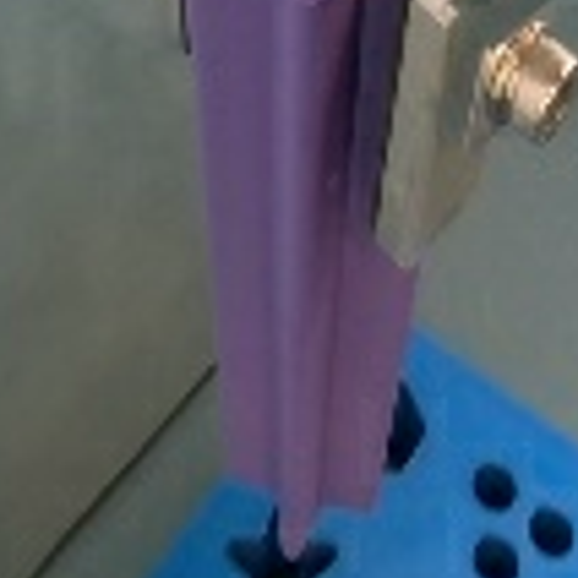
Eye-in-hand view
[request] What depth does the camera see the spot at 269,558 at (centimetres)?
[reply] 35.8 centimetres
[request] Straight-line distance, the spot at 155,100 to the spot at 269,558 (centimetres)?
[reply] 18.7 centimetres
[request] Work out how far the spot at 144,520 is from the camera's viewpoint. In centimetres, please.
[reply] 41.3 centimetres
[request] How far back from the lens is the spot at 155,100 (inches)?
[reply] 17.3 inches
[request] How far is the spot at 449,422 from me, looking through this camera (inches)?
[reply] 15.1 inches
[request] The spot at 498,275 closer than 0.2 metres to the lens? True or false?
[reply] false
